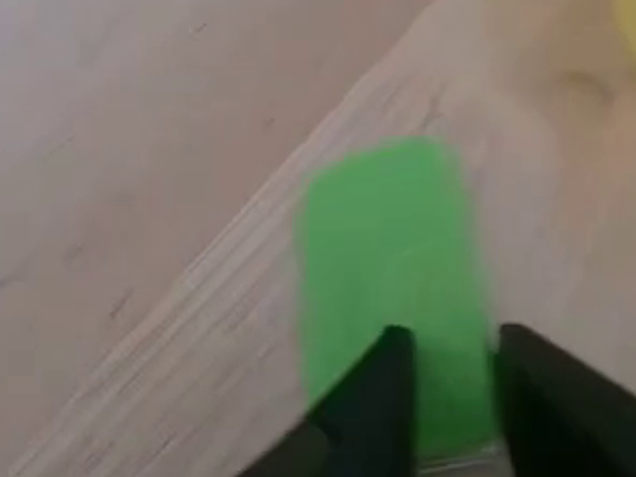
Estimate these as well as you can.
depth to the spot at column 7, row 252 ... 11.5 cm
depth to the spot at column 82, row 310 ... 10.9 cm
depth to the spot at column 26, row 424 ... 10.2 cm
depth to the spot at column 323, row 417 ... 7.5 cm
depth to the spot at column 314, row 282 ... 10.9 cm
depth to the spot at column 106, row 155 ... 12.5 cm
